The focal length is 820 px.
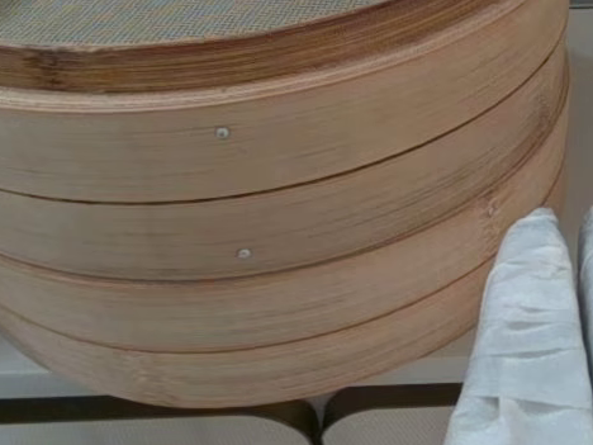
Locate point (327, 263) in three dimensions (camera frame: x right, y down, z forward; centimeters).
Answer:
(1.2, 1.4, 28.6)

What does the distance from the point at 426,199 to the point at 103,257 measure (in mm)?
107

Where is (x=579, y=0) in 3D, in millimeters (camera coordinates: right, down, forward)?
(182, -145, 510)

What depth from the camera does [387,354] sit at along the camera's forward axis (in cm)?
32.3

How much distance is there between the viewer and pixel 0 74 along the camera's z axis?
25.4cm

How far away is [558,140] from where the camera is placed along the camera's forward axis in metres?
0.33

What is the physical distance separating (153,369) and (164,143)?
0.11 meters

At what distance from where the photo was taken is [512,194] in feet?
1.01

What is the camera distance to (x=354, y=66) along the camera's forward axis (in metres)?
0.24

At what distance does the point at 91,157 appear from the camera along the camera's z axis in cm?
25.8

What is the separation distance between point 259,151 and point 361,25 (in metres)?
0.05

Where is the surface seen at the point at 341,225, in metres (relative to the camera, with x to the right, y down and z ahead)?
(0.016, 0.001, 0.276)

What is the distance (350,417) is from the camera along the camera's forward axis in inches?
13.85

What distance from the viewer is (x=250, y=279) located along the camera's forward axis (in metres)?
0.29

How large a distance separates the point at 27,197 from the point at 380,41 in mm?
120

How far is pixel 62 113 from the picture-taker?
24.9 cm

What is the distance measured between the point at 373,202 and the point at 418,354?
0.09m
